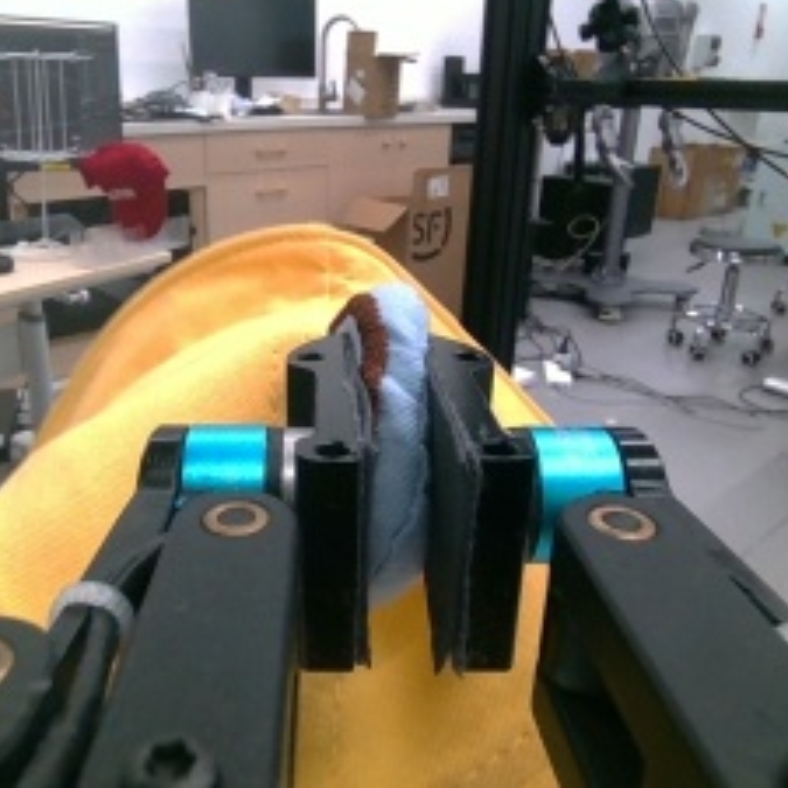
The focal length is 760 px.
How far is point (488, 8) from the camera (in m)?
1.21
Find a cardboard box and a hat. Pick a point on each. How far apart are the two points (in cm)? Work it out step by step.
Cardboard box: pixel (415, 222), depth ~ 299.4 cm
Hat: pixel (120, 166), depth ~ 156.7 cm
Offset in the image plane ~ 82.0 cm
Depth offset = 299.4 - 156.7 = 142.7 cm
Distance = sqrt(offset in the image plane**2 + depth offset**2) = sqrt(82.0**2 + 142.7**2) = 164.6 cm
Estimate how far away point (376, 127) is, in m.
3.27
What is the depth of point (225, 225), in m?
2.94
